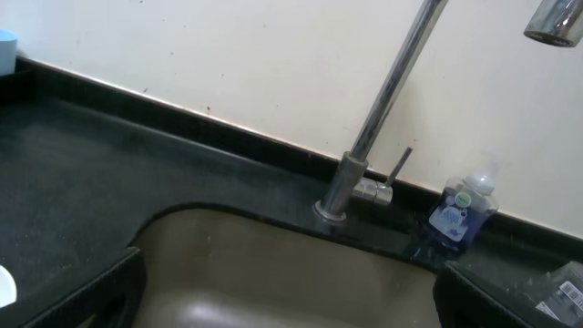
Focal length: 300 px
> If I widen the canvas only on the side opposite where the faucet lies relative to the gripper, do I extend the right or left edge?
Left.
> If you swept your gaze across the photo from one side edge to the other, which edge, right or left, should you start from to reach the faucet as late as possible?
Left.
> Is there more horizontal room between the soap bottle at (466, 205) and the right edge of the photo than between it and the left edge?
No.
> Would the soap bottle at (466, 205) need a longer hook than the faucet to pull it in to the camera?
Yes.
